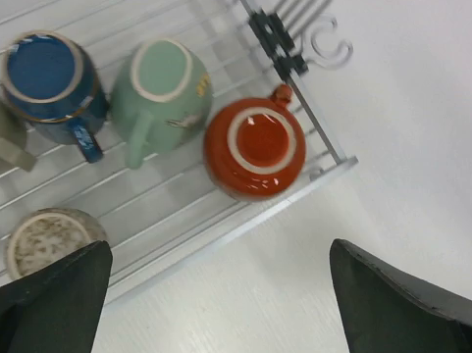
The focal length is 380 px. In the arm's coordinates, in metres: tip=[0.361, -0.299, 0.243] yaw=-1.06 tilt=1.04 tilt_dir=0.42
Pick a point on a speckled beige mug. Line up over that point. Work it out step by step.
Speckled beige mug: at (52, 232)
Spot straight below the gripper: (186, 258)
Error right in the picture ~ -0.101 m
Error up in the picture ~ 0.016 m
Picture right, in the arm's axes = (cos(yaw), sin(yaw)) = (cos(-1.06), sin(-1.06)) = (0.489, -0.872)
Picture up, in the arm's axes = (-sin(yaw), cos(yaw)) = (0.872, 0.489)
Move = error right * picture right + error up * picture up = -0.101 * (0.489, -0.872) + 0.016 * (0.872, 0.489) = (-0.035, 0.096) m
Goal = tip + move = (0.361, -0.299) + (-0.035, 0.096) = (0.326, -0.203) m
Length of the move = sqrt((-0.035)**2 + 0.096**2) = 0.102 m
Already lined up (within 0.02 m)? 0.102 >= 0.02, so no
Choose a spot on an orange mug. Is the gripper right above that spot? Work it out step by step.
Orange mug: at (255, 146)
Spot straight below the gripper: (186, 258)
Error right in the picture ~ 0.044 m
Error up in the picture ~ 0.080 m
Picture right, in the arm's axes = (cos(yaw), sin(yaw)) = (cos(-1.06), sin(-1.06)) = (0.489, -0.872)
Picture up, in the arm's axes = (-sin(yaw), cos(yaw)) = (0.872, 0.489)
Move = error right * picture right + error up * picture up = 0.044 * (0.489, -0.872) + 0.080 * (0.872, 0.489) = (0.091, 0.001) m
Goal = tip + move = (0.361, -0.299) + (0.091, 0.001) = (0.452, -0.298) m
Length of the move = sqrt(0.091**2 + 0.001**2) = 0.091 m
Lined up (within 0.02 m)? 0.091 >= 0.02, so no
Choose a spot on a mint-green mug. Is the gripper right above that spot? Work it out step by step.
Mint-green mug: at (162, 95)
Spot straight below the gripper: (186, 258)
Error right in the picture ~ -0.025 m
Error up in the picture ~ 0.114 m
Picture right, in the arm's axes = (cos(yaw), sin(yaw)) = (cos(-1.06), sin(-1.06)) = (0.489, -0.872)
Picture up, in the arm's axes = (-sin(yaw), cos(yaw)) = (0.872, 0.489)
Move = error right * picture right + error up * picture up = -0.025 * (0.489, -0.872) + 0.114 * (0.872, 0.489) = (0.087, 0.078) m
Goal = tip + move = (0.361, -0.299) + (0.087, 0.078) = (0.448, -0.221) m
Length of the move = sqrt(0.087**2 + 0.078**2) = 0.117 m
Lined up (within 0.02 m)? 0.117 >= 0.02, so no
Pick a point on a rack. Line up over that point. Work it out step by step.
Rack: at (162, 211)
Spot straight below the gripper: (186, 258)
Error right in the picture ~ -0.023 m
Error up in the picture ~ 0.044 m
Picture right, in the arm's axes = (cos(yaw), sin(yaw)) = (cos(-1.06), sin(-1.06)) = (0.489, -0.872)
Picture up, in the arm's axes = (-sin(yaw), cos(yaw)) = (0.872, 0.489)
Move = error right * picture right + error up * picture up = -0.023 * (0.489, -0.872) + 0.044 * (0.872, 0.489) = (0.027, 0.042) m
Goal = tip + move = (0.361, -0.299) + (0.027, 0.042) = (0.388, -0.257) m
Length of the move = sqrt(0.027**2 + 0.042**2) = 0.050 m
Already lined up (within 0.02 m)? 0.050 >= 0.02, so no
